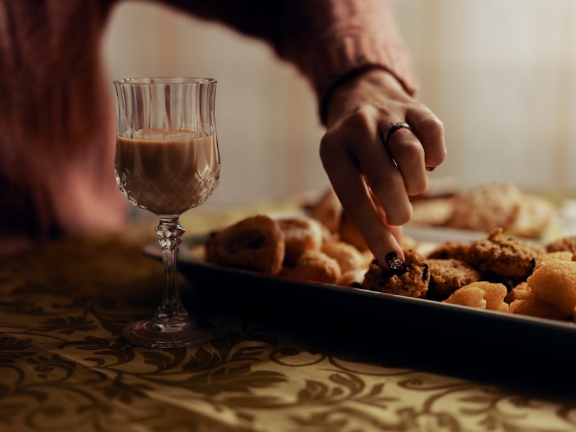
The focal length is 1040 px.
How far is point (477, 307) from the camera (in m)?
0.556
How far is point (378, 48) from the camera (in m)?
0.754
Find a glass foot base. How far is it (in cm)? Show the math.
Position in the image: (170, 334)
Edges: (122, 334), (219, 331)
Span in pixels = √((219 − 122)² + (334 − 331)²) = 97 px
Physical span ≈ 5.6 cm
Distance from the camera = focal length × physical span / span in pixels = 1040 × 5.6 / 97 = 60.0 cm
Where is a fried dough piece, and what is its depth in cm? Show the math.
Position in the image: (248, 245)
Edges: (205, 247), (284, 244)
Span in pixels = √((284 − 205)² + (247 − 244)²) = 79 px
Physical span ≈ 4.9 cm
Distance from the camera = focal length × physical span / span in pixels = 1040 × 4.9 / 79 = 64.5 cm
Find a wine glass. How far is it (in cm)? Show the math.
Position in the image: (168, 184)
Edges: (164, 79), (172, 347)
Span in pixels = √((172 − 164)² + (347 − 79)²) = 268 px
Physical span ≈ 15.5 cm
Distance from the camera = focal length × physical span / span in pixels = 1040 × 15.5 / 268 = 60.1 cm
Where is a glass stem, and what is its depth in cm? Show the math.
Position in the image: (170, 259)
Edges: (168, 215), (172, 326)
Span in pixels = √((172 − 168)² + (326 − 215)²) = 111 px
Physical span ≈ 6.6 cm
Distance from the camera = focal length × physical span / span in pixels = 1040 × 6.6 / 111 = 61.8 cm
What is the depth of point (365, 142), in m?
0.622
